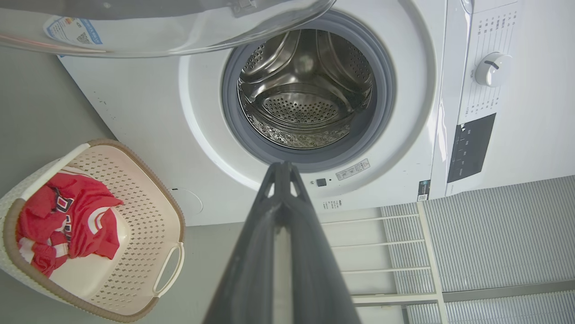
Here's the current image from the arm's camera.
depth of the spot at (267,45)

I'd estimate 16.2 inches.

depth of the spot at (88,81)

I'd estimate 18.0 inches.

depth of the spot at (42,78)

I'd estimate 16.3 inches.

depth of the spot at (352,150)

I'd estimate 19.4 inches.

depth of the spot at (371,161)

I'd estimate 19.5 inches.

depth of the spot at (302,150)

I'd estimate 21.4 inches.

